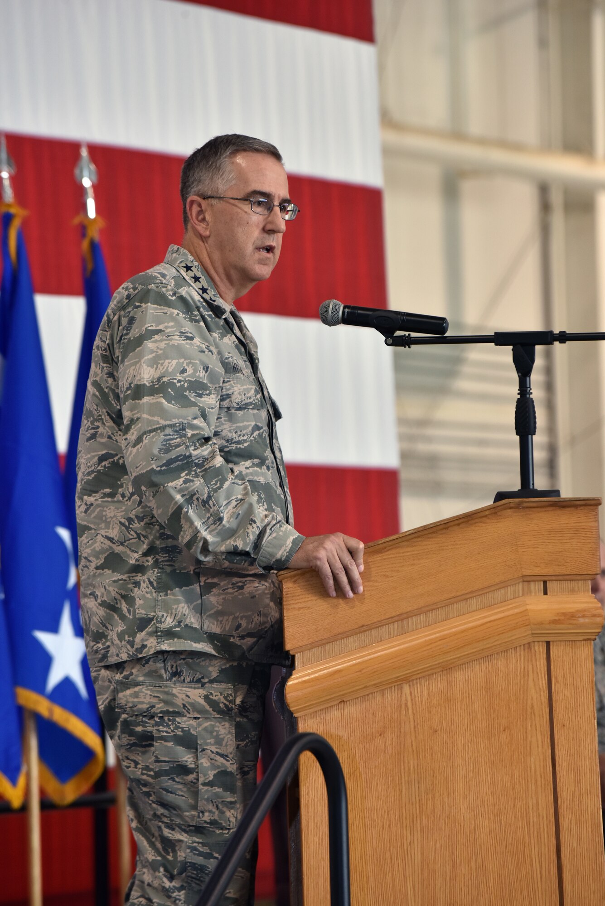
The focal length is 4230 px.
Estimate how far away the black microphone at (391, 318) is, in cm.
645.8
